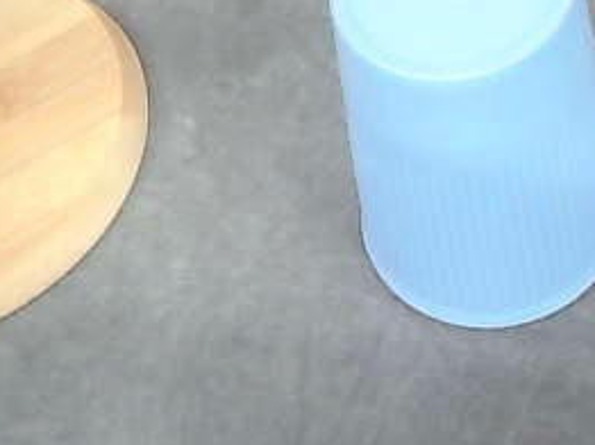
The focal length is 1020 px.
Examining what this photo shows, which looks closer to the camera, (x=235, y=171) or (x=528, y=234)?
(x=528, y=234)

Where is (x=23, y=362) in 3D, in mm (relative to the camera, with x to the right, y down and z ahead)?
(-86, 44, 339)

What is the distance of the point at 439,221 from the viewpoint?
0.871ft

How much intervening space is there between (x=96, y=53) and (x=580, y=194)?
186 mm

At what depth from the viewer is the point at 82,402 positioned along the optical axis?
32.7 cm

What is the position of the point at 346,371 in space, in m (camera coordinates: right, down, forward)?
(0.015, 0.045, 0.310)

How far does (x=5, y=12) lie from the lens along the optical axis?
393mm

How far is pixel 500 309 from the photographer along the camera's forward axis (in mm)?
297

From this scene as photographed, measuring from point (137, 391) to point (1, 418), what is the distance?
0.142ft

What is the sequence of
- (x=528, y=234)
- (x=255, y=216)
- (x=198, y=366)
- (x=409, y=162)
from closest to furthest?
(x=409, y=162) < (x=528, y=234) < (x=198, y=366) < (x=255, y=216)

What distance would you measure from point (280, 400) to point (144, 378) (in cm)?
4.5

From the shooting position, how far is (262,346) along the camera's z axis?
32.1 cm

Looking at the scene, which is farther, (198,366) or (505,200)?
(198,366)

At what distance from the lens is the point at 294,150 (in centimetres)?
35.3

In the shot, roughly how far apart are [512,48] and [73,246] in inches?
7.08

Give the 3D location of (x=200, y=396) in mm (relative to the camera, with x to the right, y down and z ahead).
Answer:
(-29, 53, 318)

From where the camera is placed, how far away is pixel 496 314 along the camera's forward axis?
299 mm

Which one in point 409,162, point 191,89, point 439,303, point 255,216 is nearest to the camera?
point 409,162

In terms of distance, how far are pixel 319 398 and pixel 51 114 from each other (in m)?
0.139

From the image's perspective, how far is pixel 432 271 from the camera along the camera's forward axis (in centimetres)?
29.0

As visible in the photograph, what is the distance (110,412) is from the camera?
0.323m

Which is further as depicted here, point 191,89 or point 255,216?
point 191,89

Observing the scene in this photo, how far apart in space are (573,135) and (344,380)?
0.106 metres
